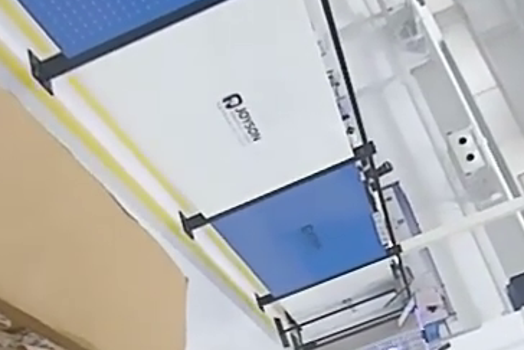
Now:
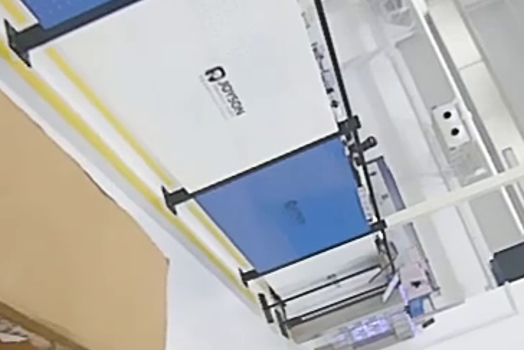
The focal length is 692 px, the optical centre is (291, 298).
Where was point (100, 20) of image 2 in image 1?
[120, 49]
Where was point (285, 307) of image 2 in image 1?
[301, 331]
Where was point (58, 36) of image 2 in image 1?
[80, 65]
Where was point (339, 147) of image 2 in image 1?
[354, 173]
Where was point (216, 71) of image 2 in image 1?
[233, 98]
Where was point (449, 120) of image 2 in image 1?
[465, 145]
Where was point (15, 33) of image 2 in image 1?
[38, 63]
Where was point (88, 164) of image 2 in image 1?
[107, 190]
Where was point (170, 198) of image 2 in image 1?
[187, 222]
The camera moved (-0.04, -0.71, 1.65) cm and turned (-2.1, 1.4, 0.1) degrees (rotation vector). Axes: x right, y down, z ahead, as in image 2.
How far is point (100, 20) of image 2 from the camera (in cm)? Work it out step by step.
Same point in image 1: (120, 49)
Lens distortion: small
Corrected for the turn = (120, 49) rotated by (2.1, -1.4, -0.1) degrees = (99, 19)
Shift in x = 99 - 100 = -1 px, too small to triangulate
Estimated depth ≈ 258.6 cm
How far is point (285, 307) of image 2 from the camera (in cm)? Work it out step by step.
Same point in image 1: (301, 331)
Lens distortion: small
Corrected for the turn = (301, 331) rotated by (2.1, -1.4, -0.1) degrees = (284, 306)
Shift in x = 284 - 285 = -1 px, too small to triangulate
Estimated depth ≈ 549.5 cm
